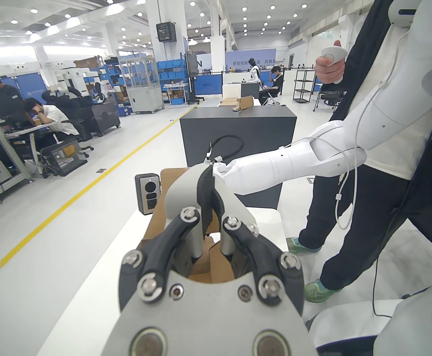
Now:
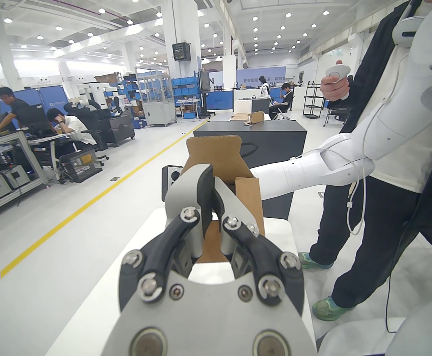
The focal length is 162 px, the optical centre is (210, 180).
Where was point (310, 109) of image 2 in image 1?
[300, 94]
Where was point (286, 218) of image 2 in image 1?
[275, 207]
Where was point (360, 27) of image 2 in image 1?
[351, 8]
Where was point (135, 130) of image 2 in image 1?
[120, 118]
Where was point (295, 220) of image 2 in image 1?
[284, 206]
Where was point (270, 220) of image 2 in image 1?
[259, 210]
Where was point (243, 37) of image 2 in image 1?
[231, 16]
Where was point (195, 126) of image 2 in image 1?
[184, 112]
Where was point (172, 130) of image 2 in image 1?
[159, 117]
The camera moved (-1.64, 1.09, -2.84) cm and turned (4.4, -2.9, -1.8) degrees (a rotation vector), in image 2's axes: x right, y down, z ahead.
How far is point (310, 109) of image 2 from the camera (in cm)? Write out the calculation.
Same point in image 1: (300, 94)
Lens distortion: small
With the camera's turn undone = (300, 94) rotated by (-4.4, 2.9, 1.8) degrees = (310, 110)
Parallax in y = 110 - 109 = 1 px, too small to triangulate
Estimated depth ≈ 544.5 cm
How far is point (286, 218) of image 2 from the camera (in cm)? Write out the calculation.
Same point in image 1: (275, 207)
Lens distortion: small
With the camera's turn undone = (275, 207) rotated by (-4.4, 2.9, 1.8) degrees = (285, 223)
Parallax in y = 223 - 218 = 5 px, too small to triangulate
Estimated depth ≈ 132.5 cm
